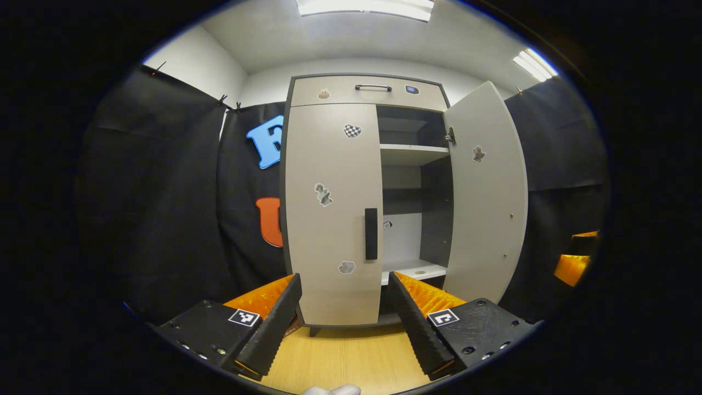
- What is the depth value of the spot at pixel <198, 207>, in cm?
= 64.9
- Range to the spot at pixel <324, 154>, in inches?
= 17.1
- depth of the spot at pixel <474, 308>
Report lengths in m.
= 0.061
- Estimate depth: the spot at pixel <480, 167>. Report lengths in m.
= 0.339
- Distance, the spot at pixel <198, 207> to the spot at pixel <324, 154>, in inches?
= 29.3
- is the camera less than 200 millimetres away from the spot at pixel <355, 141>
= no
